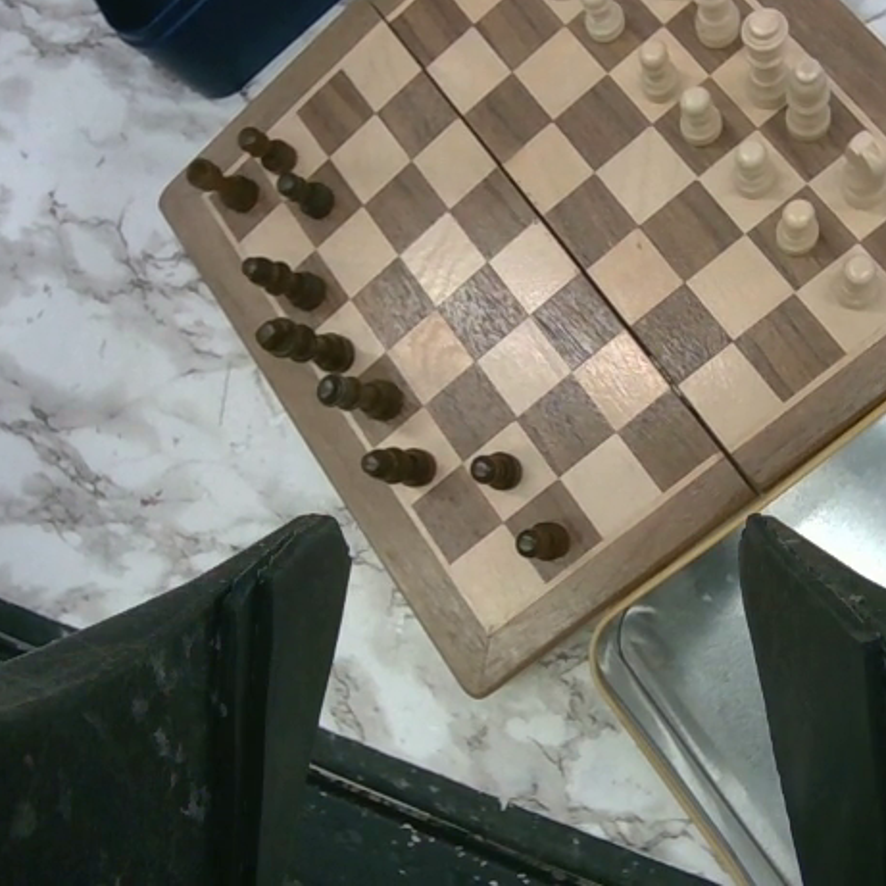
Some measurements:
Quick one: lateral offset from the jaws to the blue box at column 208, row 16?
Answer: About 6.3 inches to the left.
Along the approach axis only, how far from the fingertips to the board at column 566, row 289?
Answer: Approx. 7.2 inches.
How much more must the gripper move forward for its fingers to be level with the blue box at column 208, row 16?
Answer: About 12.3 inches, forward only.
